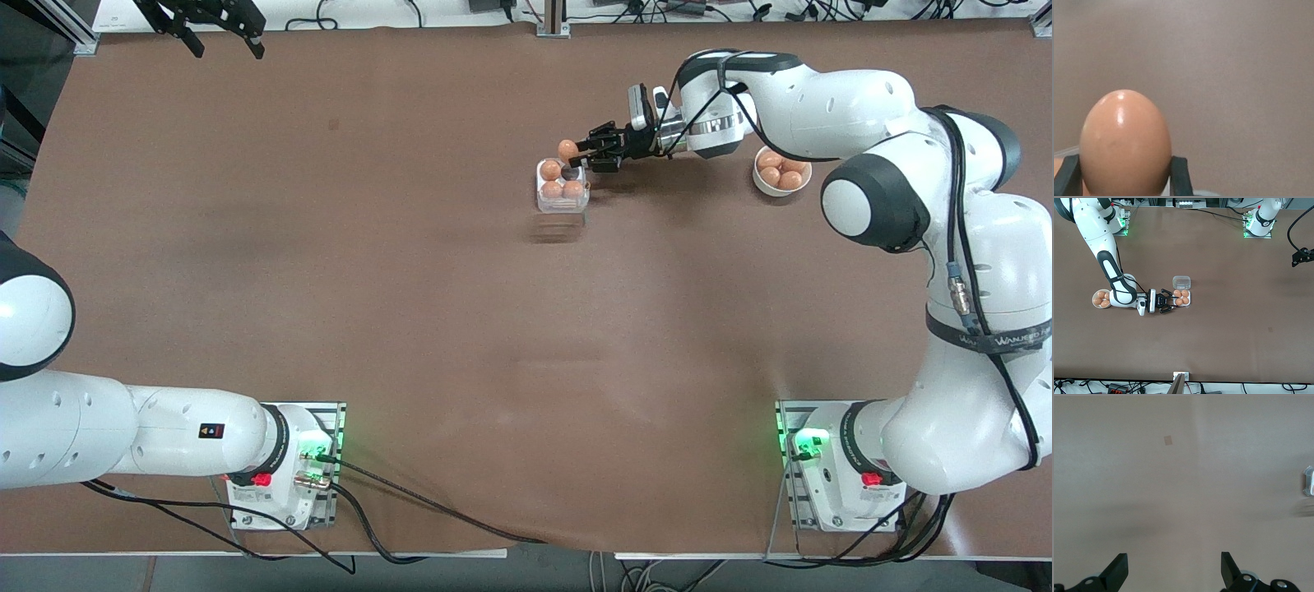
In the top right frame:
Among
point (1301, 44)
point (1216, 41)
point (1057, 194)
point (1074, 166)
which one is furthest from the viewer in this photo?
point (1216, 41)

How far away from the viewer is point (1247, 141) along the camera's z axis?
0.820ft

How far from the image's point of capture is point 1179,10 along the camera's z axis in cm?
50.9

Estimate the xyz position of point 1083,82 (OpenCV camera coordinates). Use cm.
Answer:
(-12.2, -1.8, 39.4)

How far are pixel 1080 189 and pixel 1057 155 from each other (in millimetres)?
146

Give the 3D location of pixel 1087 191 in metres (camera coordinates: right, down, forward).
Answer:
(-0.057, 0.054, 0.195)

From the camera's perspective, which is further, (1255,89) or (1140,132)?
(1255,89)

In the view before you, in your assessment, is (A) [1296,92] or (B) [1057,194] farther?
(A) [1296,92]

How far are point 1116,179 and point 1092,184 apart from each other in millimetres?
14

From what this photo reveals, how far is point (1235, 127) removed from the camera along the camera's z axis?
265mm

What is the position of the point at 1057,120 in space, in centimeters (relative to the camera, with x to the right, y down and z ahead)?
(-13.3, 2.4, 33.9)

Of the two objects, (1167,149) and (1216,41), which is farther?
(1216,41)

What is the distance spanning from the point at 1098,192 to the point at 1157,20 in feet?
1.288

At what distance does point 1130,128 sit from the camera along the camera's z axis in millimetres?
145

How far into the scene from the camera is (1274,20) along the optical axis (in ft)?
1.305

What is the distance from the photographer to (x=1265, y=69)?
32.0 centimetres

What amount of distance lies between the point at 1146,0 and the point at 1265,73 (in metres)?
0.359

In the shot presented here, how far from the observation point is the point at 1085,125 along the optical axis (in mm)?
154

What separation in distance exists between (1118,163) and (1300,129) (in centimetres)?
15.3

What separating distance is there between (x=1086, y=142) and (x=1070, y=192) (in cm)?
2.2

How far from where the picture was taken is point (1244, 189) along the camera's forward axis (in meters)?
0.217

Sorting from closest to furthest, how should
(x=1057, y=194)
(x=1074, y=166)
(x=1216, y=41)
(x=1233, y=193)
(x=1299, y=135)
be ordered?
(x=1057, y=194), (x=1074, y=166), (x=1233, y=193), (x=1299, y=135), (x=1216, y=41)

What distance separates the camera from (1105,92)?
36.0cm
